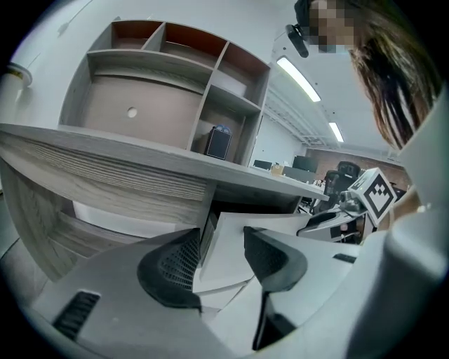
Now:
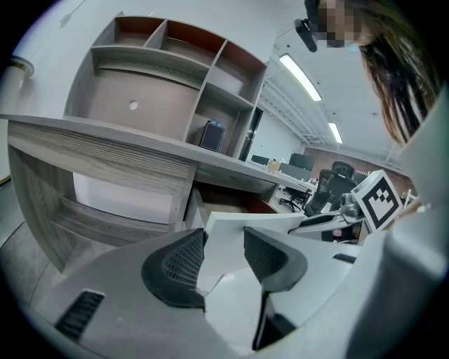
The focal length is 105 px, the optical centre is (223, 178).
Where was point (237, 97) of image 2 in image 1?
[244, 100]
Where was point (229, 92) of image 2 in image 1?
[235, 95]
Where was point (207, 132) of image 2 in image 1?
[213, 138]
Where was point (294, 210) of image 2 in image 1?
[300, 214]
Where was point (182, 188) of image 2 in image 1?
[198, 213]
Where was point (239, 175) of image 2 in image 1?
[262, 190]
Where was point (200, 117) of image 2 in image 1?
[205, 123]
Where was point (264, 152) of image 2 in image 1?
[266, 156]
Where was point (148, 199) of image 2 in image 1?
[153, 229]
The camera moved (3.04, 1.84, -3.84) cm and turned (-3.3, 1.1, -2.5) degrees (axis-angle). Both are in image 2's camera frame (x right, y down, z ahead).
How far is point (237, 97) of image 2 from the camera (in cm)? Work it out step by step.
In image 1: (244, 100)
Lens distortion: too large to triangulate
Estimated depth ≈ 39.2 cm
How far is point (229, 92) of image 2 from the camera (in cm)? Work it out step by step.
In image 1: (235, 95)
Lens distortion: too large to triangulate
Estimated depth ≈ 37.1 cm
